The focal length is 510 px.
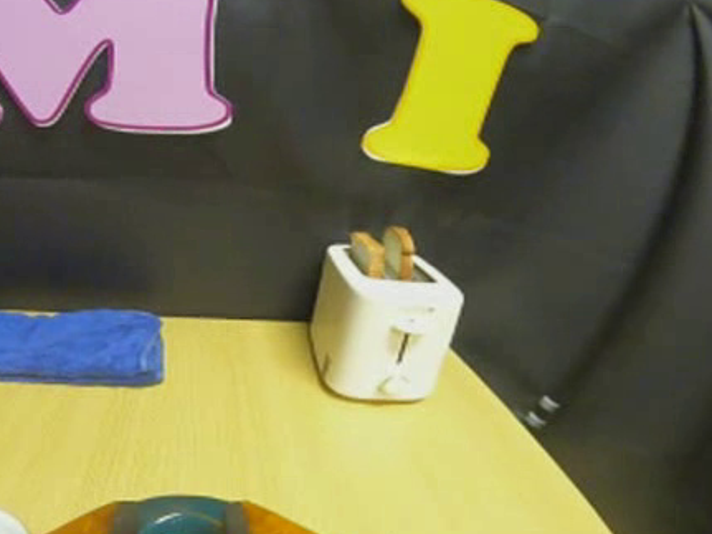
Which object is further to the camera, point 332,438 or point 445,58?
point 445,58

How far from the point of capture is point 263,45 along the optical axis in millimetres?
494

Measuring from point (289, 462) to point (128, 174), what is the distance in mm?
404

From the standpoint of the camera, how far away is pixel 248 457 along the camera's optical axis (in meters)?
0.425

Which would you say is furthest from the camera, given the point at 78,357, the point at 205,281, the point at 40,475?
the point at 205,281

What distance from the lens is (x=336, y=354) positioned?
1.849 ft

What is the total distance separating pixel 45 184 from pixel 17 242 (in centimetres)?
10.7

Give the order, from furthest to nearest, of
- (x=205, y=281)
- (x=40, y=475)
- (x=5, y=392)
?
1. (x=205, y=281)
2. (x=5, y=392)
3. (x=40, y=475)

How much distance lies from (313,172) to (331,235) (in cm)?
10.6

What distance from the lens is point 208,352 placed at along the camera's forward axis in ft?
1.975

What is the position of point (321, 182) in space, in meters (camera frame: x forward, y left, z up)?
(0.618, 0.038, 0.118)

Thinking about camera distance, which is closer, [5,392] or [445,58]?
[5,392]

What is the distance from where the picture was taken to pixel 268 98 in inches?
21.01

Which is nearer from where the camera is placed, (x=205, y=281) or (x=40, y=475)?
(x=40, y=475)

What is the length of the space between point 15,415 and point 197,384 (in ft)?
0.679

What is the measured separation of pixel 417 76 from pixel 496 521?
545mm

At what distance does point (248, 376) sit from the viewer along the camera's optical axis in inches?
22.28

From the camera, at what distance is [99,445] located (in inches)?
15.20

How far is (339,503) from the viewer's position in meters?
0.388

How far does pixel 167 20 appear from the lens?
1.441 ft

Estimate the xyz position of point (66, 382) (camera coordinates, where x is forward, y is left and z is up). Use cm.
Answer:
(47.0, 31.4, -14.2)

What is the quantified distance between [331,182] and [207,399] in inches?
13.05

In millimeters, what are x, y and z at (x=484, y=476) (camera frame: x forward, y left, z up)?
(465, -153, -230)
